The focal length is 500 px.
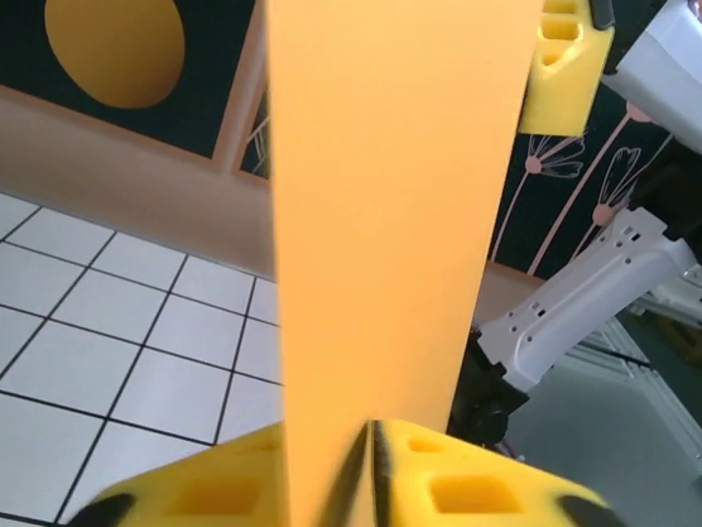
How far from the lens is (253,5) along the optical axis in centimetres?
63.1

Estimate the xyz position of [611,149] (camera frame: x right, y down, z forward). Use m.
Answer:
(0.381, -0.166, 0.733)

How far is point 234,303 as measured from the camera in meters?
0.650

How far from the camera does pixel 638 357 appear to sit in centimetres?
101.6

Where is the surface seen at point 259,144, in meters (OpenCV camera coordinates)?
(-0.132, -0.171, 0.716)

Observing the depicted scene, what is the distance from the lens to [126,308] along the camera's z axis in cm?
56.7

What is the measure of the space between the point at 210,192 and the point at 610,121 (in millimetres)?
589

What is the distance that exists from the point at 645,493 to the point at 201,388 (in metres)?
0.597

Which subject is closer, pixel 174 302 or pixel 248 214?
pixel 174 302

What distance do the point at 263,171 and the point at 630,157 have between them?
0.542 meters

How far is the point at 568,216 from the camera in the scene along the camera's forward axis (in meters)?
0.783

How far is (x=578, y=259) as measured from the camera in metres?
0.476

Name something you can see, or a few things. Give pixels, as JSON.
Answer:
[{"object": "sheet", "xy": [392, 206]}]

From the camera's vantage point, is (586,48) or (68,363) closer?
(586,48)

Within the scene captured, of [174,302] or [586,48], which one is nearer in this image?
[586,48]

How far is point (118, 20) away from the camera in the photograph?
63.2 cm

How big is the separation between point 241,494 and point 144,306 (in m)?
0.560

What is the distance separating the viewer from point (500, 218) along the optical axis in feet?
2.553
